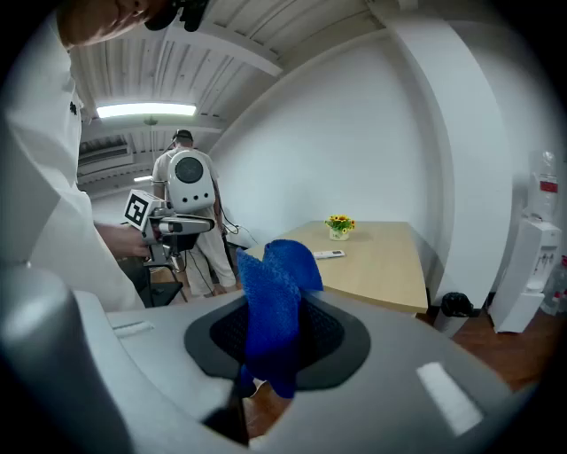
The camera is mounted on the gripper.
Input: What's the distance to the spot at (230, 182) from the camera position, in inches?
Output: 104
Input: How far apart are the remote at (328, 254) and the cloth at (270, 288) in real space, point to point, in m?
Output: 0.62
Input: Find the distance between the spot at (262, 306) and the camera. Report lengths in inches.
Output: 3
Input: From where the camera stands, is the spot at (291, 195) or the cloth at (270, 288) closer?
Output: cloth at (270, 288)
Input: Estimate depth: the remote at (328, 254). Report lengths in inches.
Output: 25
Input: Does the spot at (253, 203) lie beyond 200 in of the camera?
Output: No
